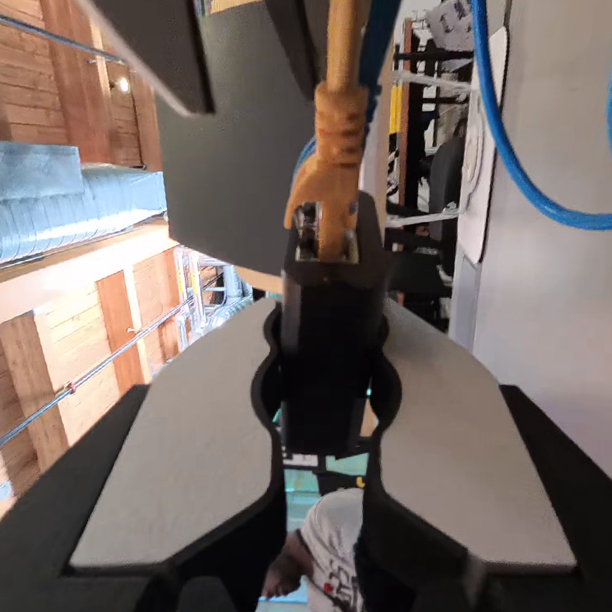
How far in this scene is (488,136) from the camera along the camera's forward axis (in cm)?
48.0

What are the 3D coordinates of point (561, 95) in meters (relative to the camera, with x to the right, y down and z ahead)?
(0.165, -0.133, 0.298)

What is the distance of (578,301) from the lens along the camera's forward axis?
252mm

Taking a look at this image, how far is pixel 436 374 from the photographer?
0.094m

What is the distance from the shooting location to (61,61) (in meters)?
4.030

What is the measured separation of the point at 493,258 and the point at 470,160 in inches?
6.11

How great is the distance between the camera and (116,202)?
335.6 centimetres

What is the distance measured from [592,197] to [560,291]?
0.060 meters

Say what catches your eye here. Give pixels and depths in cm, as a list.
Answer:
- small black switch (332, 361): 9.9 cm

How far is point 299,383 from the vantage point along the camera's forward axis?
0.103 metres

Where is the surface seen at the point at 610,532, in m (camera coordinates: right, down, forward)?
(0.044, 0.033, 0.061)

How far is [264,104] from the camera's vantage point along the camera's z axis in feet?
1.760

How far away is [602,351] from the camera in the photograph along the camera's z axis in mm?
222
